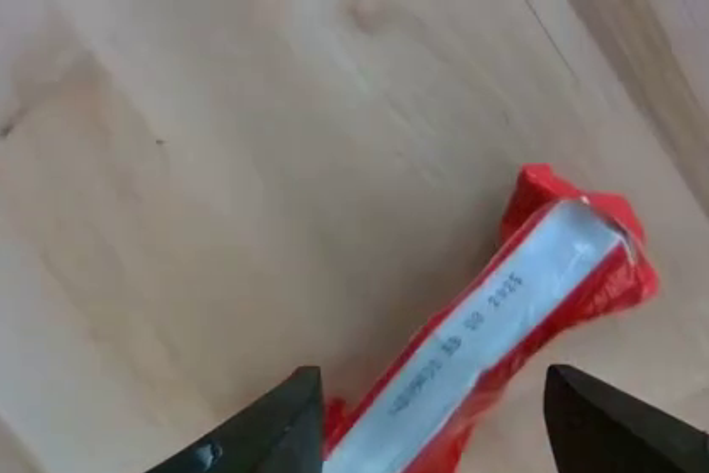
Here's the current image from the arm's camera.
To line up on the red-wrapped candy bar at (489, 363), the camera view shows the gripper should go up.
